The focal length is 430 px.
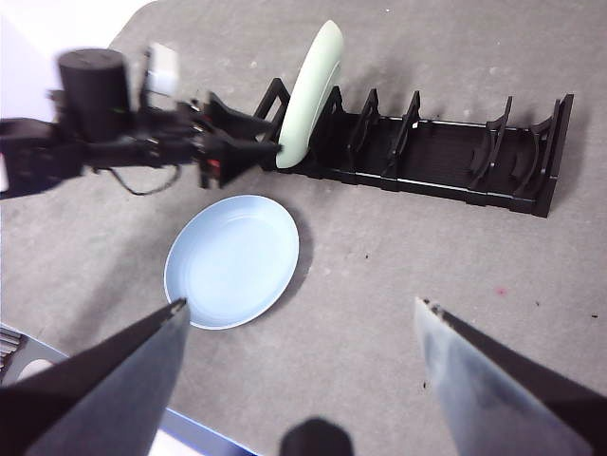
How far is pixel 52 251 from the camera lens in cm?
72.4

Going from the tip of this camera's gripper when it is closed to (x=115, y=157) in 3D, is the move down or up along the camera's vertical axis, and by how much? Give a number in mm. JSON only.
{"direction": "up", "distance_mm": 97}

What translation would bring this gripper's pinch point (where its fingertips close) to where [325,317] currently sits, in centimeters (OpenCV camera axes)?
(1.7, 8.2, 40.0)

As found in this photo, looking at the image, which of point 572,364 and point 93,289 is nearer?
point 572,364

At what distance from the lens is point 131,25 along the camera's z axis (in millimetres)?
1012

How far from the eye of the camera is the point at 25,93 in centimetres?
93.9

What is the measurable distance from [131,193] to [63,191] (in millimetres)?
160

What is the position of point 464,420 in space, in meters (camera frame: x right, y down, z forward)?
(0.037, 0.047, 0.105)

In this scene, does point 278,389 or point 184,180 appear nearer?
point 278,389

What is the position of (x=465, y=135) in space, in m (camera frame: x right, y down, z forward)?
(0.208, -0.123, 0.579)

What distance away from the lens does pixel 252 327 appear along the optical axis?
1.794 feet

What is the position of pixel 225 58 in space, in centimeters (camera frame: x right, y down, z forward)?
(-16.8, -32.9, 84.1)

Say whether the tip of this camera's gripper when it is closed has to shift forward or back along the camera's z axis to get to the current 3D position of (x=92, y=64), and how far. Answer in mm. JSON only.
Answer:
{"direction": "forward", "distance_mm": 246}

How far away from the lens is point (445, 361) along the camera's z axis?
11.3cm

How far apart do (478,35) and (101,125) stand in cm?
56.9

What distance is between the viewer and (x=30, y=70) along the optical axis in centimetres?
93.3

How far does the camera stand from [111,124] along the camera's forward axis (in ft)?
1.316

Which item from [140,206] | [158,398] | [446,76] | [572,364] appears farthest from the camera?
[140,206]

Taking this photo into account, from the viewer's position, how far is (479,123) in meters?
0.594

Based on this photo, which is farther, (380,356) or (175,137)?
(380,356)

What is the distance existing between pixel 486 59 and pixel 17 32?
0.926 m

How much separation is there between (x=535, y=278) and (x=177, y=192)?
1.750 feet

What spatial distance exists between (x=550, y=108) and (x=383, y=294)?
336 millimetres

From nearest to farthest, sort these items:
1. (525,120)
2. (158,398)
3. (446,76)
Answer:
(158,398)
(525,120)
(446,76)

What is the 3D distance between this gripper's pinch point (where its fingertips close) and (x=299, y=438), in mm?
352

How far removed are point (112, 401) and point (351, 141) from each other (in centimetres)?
50.9

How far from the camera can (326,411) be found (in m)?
0.470
